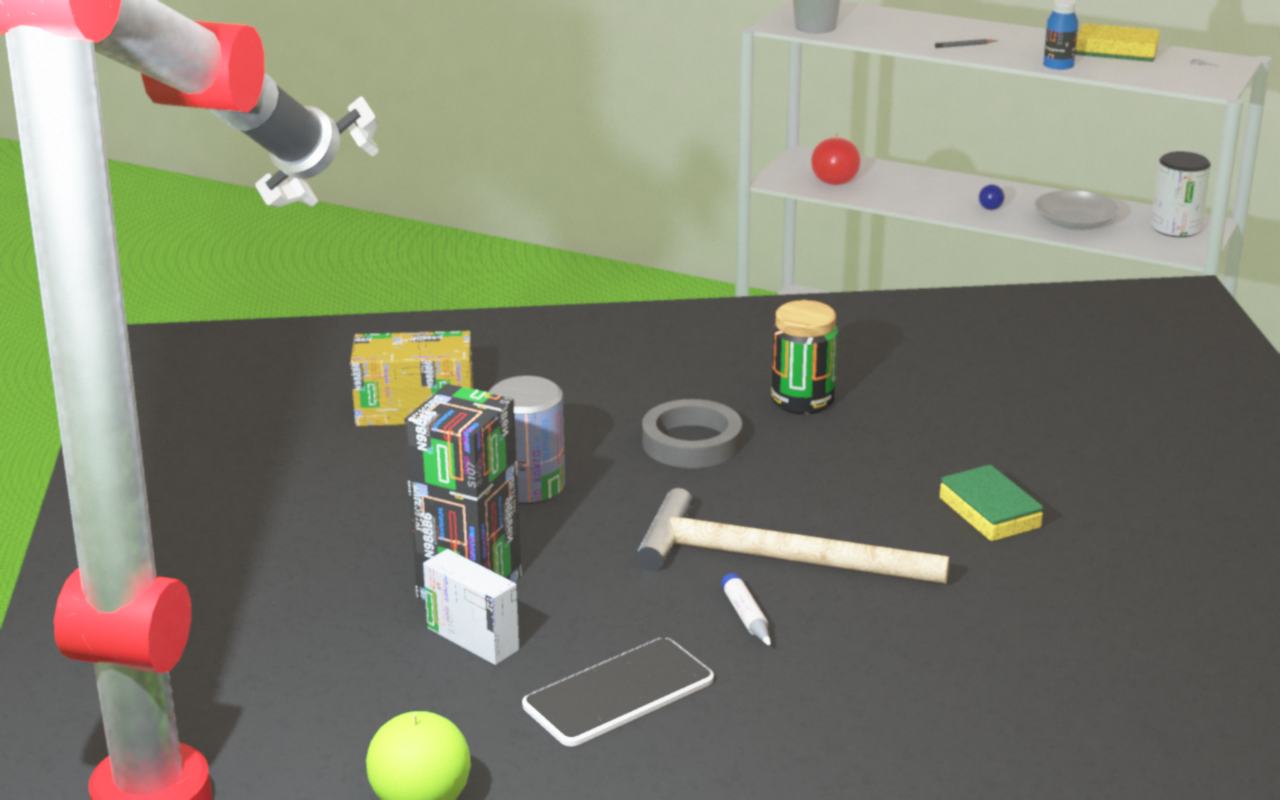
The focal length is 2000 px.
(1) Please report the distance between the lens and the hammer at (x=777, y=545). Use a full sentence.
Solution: The hammer at (x=777, y=545) sits 6.2 ft from the camera.
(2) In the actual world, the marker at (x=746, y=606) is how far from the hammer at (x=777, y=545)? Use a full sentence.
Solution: In the real scene, the marker at (x=746, y=606) and the hammer at (x=777, y=545) are separated by 0.3 ft, point to point.
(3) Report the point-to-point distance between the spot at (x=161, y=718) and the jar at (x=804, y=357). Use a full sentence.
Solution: As the crow flies, the spot at (x=161, y=718) to the jar at (x=804, y=357) is 2.8 ft.
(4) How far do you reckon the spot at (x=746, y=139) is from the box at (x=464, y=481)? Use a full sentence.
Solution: Measured point to point, the spot at (x=746, y=139) and the box at (x=464, y=481) are 4.7 ft apart.
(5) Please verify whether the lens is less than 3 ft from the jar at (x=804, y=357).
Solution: no
